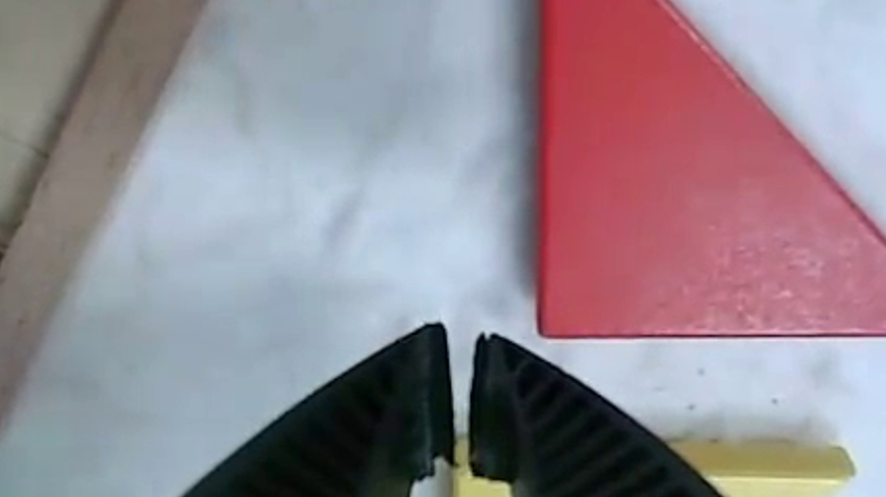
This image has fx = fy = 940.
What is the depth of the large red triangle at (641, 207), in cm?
13.6
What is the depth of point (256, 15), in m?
0.135
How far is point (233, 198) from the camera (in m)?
0.146
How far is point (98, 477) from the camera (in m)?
0.167
